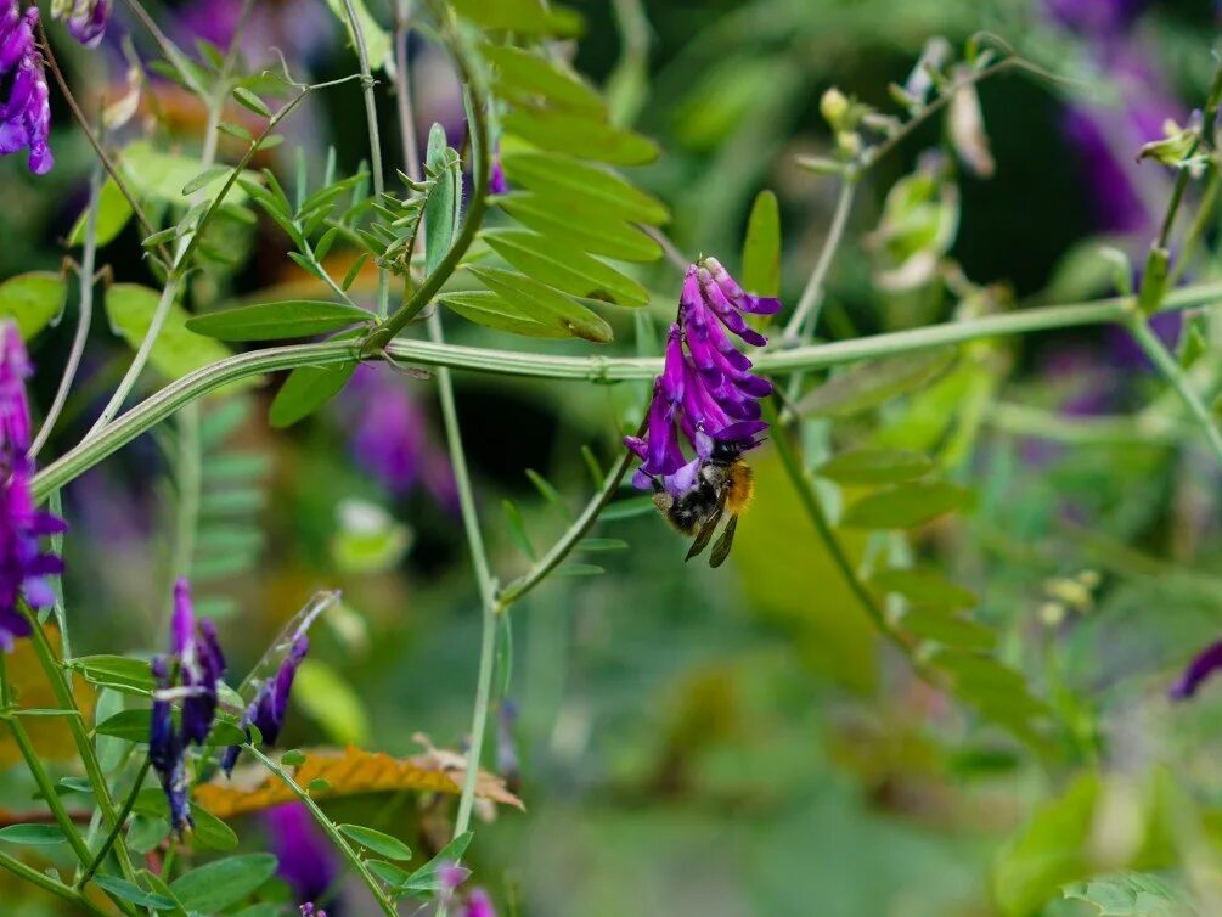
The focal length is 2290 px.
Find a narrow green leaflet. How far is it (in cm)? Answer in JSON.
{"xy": [277, 320], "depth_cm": 26.3}
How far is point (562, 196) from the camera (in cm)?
24.9
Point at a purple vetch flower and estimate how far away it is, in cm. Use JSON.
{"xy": [189, 692], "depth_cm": 23.7}
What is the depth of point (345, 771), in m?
0.291
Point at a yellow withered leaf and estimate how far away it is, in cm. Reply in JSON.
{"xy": [348, 780], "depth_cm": 29.3}
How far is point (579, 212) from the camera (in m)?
0.250
